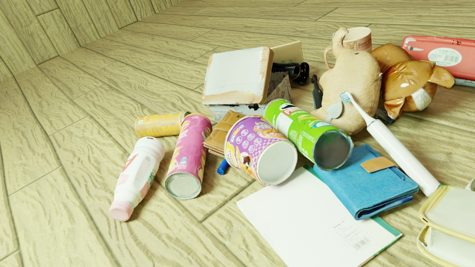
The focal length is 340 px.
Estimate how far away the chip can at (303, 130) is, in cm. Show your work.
Opposite edges: (271, 101), (346, 161)
Real size across the line of sight ≈ 17.8 cm
Size in the image = √((346 - 271)² + (161 - 101)²) = 96 px
Distance = focal length × real size / size in the image = 340 × 17.8 / 96 = 63.0 cm
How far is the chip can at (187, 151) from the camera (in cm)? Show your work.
Opposite edges: (197, 114), (180, 199)
Real size across the line of sight ≈ 18.1 cm
Size in the image = √((197 - 180)² + (199 - 114)²) = 87 px
Distance = focal length × real size / size in the image = 340 × 18.1 / 87 = 70.7 cm
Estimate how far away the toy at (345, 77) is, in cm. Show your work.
Opposite edges: (347, 29), (325, 121)
Real size across the line of sight ≈ 18.3 cm
Size in the image = √((347 - 325)² + (121 - 29)²) = 95 px
Distance = focal length × real size / size in the image = 340 × 18.3 / 95 = 65.5 cm
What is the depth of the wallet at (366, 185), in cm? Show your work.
Opposite edges: (314, 165), (418, 190)
Real size across the line of sight ≈ 16.8 cm
Size in the image = √((418 - 314)² + (190 - 165)²) = 107 px
Distance = focal length × real size / size in the image = 340 × 16.8 / 107 = 53.4 cm
